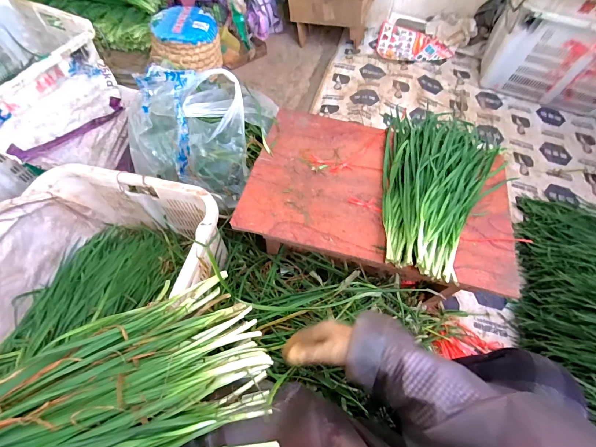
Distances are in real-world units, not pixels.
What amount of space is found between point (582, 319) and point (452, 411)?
68.0 centimetres

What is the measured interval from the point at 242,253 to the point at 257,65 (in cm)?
103.6

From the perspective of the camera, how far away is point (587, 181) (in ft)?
3.509

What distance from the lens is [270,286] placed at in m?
0.707

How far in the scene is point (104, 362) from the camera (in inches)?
13.15

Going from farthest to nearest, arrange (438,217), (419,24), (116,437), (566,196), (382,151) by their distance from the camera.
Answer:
(419,24) → (566,196) → (382,151) → (438,217) → (116,437)

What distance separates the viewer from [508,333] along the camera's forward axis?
0.828 m

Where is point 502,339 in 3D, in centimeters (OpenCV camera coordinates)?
(57.8, 32.8, 82.4)

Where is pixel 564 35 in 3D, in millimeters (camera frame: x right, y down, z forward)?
(930, -656, 1017)

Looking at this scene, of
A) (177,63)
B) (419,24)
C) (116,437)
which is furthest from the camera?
(419,24)

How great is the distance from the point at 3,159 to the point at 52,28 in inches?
20.75

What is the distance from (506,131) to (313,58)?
897mm

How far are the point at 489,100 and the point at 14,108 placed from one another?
1.680 metres

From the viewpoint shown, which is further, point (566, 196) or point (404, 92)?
point (404, 92)

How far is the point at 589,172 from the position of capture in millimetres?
1092

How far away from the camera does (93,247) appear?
81.2cm

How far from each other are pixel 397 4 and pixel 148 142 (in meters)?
1.337

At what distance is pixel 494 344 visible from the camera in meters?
0.821

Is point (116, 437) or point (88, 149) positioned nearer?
point (116, 437)

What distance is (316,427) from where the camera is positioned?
0.381 metres

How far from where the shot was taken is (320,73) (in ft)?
4.385

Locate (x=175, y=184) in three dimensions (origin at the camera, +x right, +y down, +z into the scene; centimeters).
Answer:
(-28.4, -9.0, 67.5)

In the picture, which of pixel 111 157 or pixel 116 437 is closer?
pixel 116 437
